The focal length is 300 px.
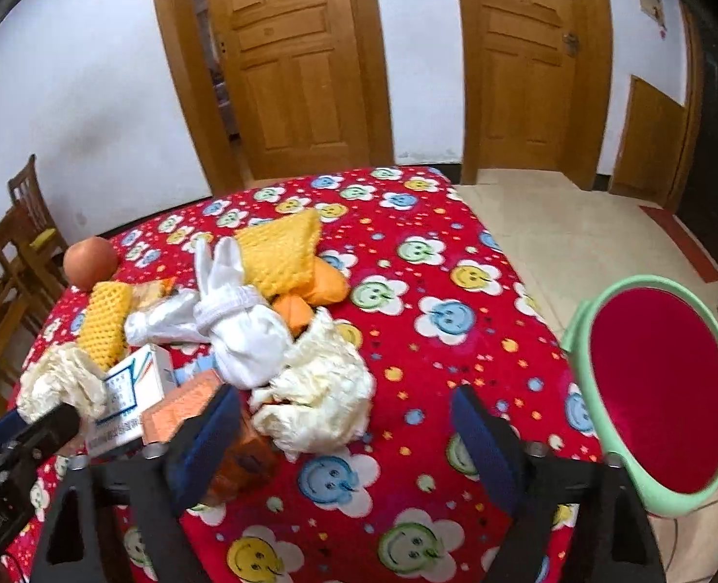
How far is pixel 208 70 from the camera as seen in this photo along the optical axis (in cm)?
109.6

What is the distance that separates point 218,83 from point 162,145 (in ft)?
1.906

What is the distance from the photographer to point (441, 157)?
4.536 ft

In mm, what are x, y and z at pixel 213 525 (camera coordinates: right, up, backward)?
(-73, -117, -103)

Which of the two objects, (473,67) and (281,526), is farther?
(473,67)

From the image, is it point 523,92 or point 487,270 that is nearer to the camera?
point 487,270

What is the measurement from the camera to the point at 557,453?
0.374ft

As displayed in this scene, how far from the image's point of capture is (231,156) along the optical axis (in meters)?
1.491

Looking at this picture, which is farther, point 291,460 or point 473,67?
point 473,67

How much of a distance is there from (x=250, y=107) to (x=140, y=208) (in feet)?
2.902

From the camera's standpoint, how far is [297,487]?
0.121 meters

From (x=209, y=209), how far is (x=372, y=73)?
1146mm

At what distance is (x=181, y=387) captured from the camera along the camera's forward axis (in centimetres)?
11.6

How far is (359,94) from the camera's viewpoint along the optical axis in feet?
4.228

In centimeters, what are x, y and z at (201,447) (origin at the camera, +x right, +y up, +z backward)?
(-4.5, -4.5, -6.9)

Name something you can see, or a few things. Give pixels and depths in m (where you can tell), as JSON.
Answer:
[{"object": "green-rimmed red basin", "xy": [661, 387]}, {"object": "white knotted cloth", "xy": [238, 329], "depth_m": 0.136}, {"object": "orange box", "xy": [195, 406]}]

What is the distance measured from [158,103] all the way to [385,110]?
110.8cm

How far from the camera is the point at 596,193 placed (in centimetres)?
142.4
